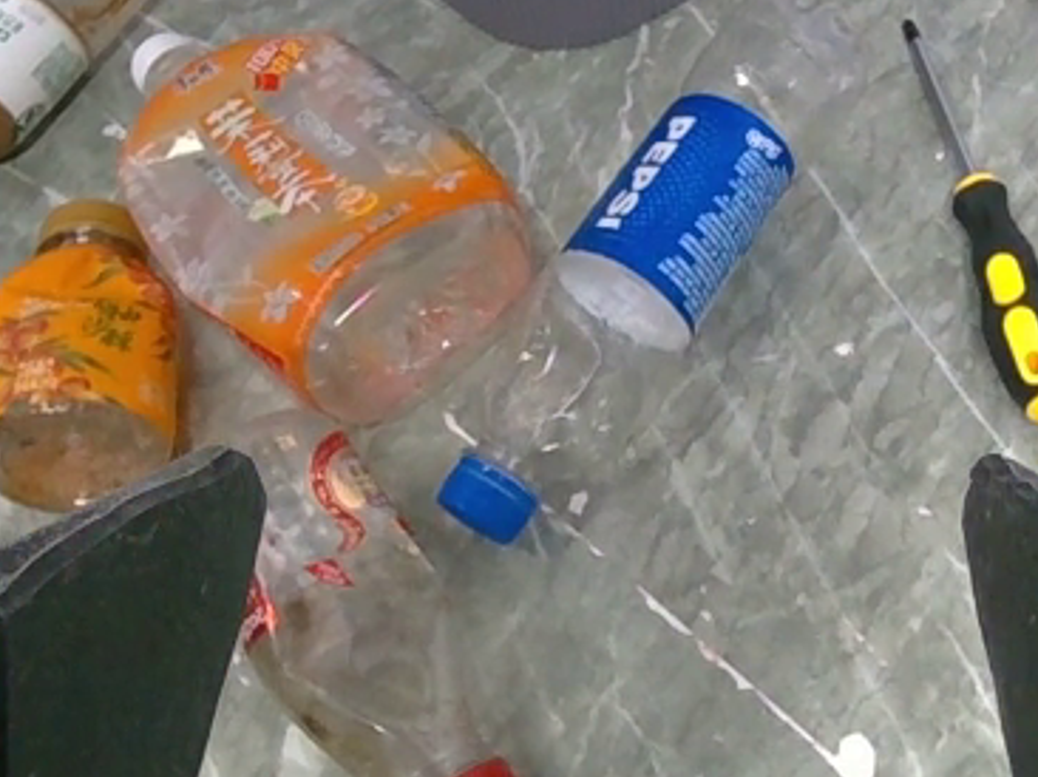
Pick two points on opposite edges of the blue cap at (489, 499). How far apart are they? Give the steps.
True span ≈ 3.1 cm
Edge pixels: (449, 472), (526, 524)
Span in pixels = √((526 - 449)² + (524 - 472)²) = 93 px
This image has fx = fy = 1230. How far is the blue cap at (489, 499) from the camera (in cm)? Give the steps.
Depth = focal length × true span / span in pixels = 1230 × 3.1 / 93 = 41.0 cm
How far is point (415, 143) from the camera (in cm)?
43.5
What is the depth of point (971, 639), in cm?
39.2
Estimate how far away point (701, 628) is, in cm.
40.1
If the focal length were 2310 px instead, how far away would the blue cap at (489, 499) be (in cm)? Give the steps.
Depth = focal length × true span / span in pixels = 2310 × 3.1 / 93 = 77.0 cm
